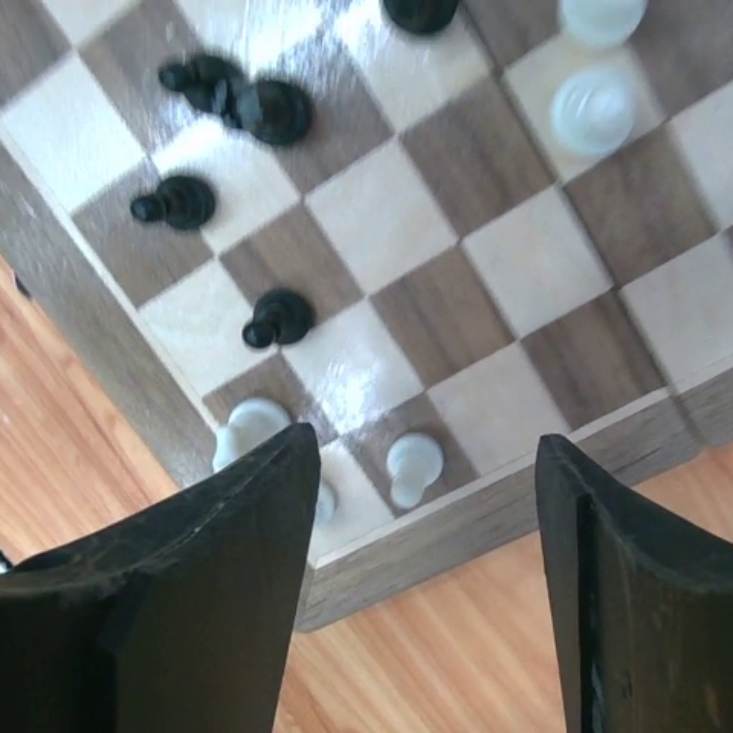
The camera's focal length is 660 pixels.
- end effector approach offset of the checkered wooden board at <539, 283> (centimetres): 4
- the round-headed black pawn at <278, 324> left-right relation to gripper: left
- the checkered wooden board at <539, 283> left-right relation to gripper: right
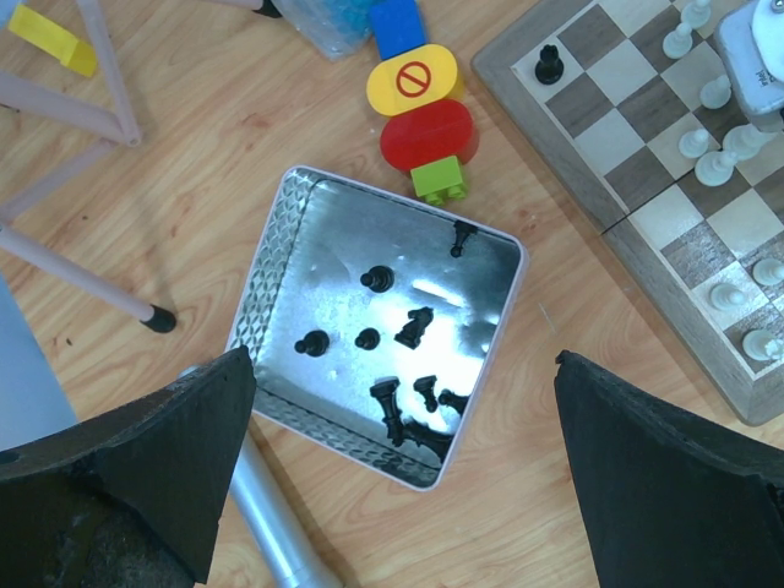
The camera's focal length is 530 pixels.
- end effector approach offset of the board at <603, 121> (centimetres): 21
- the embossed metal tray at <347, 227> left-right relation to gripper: left
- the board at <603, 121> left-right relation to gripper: right
